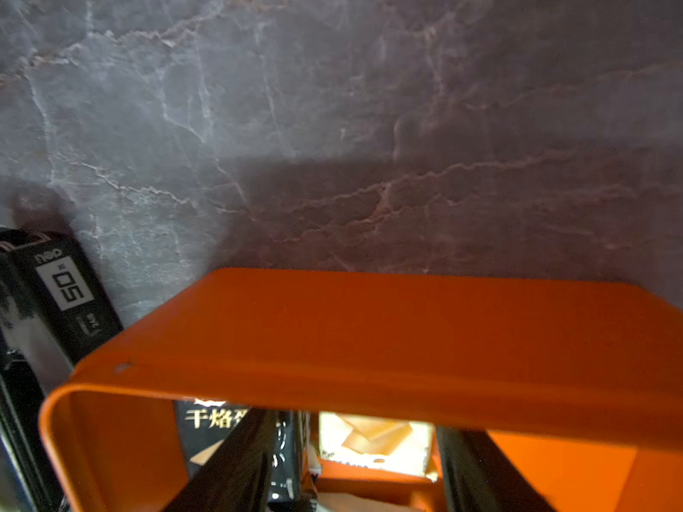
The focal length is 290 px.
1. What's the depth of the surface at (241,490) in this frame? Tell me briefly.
72 mm or so.
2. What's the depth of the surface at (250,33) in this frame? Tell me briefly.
92 mm or so.
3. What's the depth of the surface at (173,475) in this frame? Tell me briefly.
114 mm or so.
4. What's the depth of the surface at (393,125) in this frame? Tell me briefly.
93 mm or so.
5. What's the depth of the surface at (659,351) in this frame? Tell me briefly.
63 mm or so.
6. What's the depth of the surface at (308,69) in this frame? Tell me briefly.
92 mm or so.
